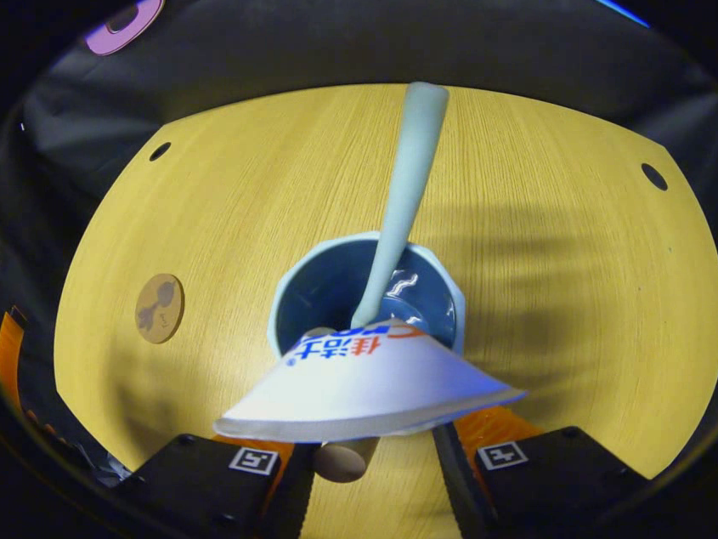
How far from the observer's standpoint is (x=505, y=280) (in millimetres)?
190

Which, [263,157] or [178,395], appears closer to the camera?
[178,395]

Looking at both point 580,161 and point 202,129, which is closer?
point 580,161

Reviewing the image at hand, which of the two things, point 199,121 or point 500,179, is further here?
point 199,121

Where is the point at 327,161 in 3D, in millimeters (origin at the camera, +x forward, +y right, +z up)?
(260, -34, 125)

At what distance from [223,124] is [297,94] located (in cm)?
13.1

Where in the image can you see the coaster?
(160, 309)

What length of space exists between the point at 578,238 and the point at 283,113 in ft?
1.315

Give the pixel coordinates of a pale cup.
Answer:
(450, 294)

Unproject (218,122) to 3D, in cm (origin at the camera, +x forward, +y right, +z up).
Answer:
(35.3, -24.3, 27.8)

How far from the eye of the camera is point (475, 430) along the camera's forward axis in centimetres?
7.7

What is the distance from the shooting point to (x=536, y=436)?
61 millimetres

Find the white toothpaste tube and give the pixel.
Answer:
(366,388)

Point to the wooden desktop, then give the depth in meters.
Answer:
(563, 294), 0.175 meters

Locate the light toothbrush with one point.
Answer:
[409,176]

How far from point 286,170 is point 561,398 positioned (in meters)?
0.348

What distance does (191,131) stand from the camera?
0.375m

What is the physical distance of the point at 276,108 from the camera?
329mm

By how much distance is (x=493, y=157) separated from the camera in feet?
0.785

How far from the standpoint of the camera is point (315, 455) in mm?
80

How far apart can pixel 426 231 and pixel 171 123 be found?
632 mm

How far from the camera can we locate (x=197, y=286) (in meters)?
0.231
